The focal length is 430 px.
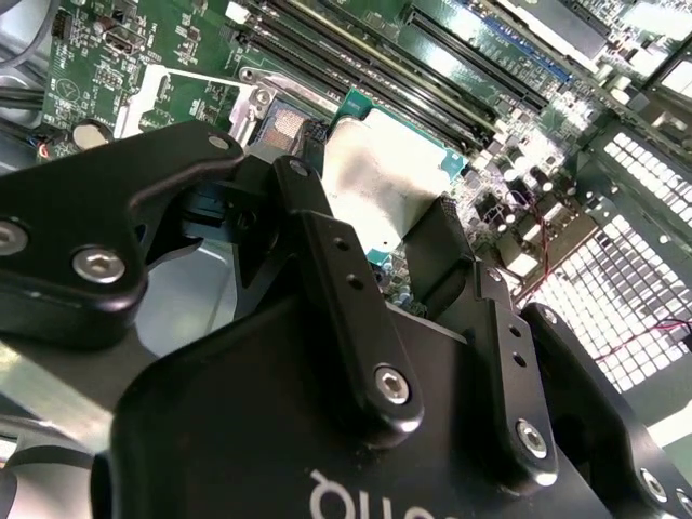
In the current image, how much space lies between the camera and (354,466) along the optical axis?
0.062 meters

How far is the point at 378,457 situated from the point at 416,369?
23 millimetres

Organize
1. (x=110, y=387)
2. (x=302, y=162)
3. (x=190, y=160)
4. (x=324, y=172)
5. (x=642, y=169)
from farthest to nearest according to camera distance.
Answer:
1. (x=642, y=169)
2. (x=324, y=172)
3. (x=302, y=162)
4. (x=190, y=160)
5. (x=110, y=387)

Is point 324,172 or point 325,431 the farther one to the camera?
point 324,172

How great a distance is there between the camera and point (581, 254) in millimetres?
251

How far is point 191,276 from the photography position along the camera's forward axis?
0.903 ft

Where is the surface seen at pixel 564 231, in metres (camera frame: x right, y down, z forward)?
(0.139, -0.016, 0.268)

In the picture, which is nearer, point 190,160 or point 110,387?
point 110,387

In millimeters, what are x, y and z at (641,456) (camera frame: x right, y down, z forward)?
(64, 43, 90)

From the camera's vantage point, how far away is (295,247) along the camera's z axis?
0.092 meters

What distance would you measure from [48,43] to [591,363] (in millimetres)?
296

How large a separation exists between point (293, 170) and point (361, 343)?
60mm

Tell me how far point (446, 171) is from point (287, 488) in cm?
11.9

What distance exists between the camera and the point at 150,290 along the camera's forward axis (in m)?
0.252

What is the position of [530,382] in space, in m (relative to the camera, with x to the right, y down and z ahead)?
(0.039, 0.026, 0.088)

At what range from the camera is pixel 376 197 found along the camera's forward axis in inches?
6.05

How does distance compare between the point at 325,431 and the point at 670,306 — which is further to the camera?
the point at 670,306

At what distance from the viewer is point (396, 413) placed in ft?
0.209

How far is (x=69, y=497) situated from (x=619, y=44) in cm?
48.2

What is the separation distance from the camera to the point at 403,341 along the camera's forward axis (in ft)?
0.292

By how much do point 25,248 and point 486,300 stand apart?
9.7cm

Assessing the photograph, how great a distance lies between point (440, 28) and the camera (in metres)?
0.214

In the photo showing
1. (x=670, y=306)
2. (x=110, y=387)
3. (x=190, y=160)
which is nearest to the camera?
(x=110, y=387)
